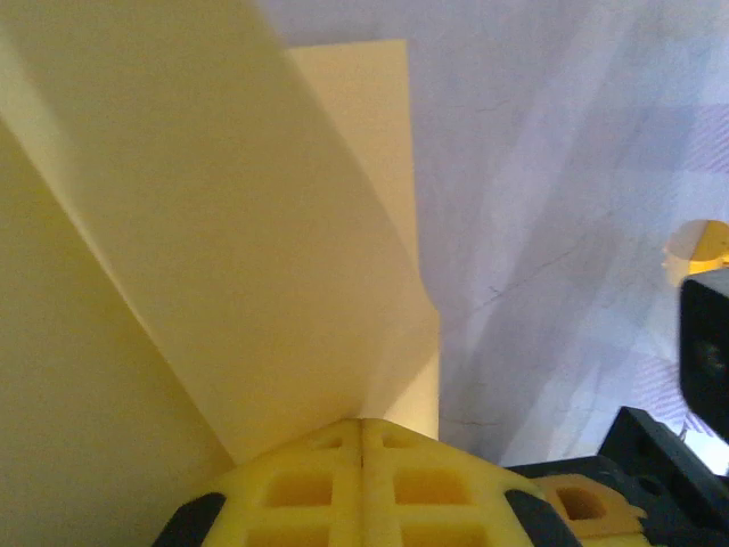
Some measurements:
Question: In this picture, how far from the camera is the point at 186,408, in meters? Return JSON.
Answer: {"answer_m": 0.067}

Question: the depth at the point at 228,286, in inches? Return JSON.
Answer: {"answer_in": 2.6}

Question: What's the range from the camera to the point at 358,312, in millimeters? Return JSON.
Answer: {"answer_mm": 89}

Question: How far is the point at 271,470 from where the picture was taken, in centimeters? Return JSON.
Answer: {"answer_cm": 7.0}

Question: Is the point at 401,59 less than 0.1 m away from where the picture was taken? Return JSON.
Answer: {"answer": true}

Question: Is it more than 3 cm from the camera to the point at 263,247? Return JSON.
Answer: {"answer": true}

